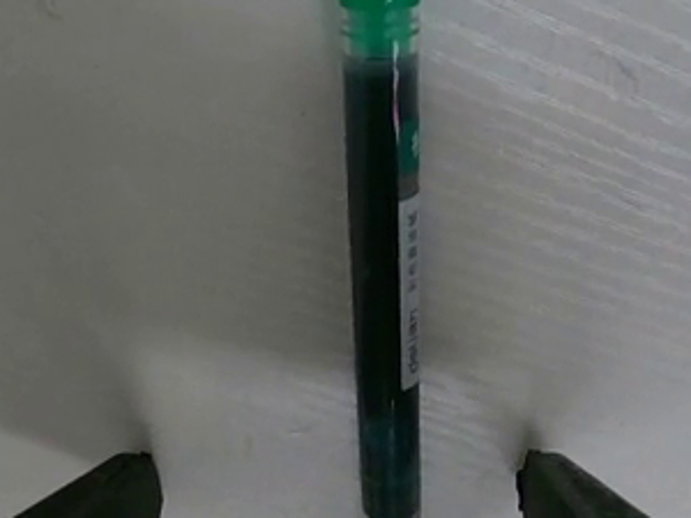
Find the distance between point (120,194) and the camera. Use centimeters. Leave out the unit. 12.5
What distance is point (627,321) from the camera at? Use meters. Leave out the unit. 0.133
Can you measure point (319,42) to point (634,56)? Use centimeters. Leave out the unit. 4.0
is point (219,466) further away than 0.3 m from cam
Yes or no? No.
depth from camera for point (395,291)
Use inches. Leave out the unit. 5.0
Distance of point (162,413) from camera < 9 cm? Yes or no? No.
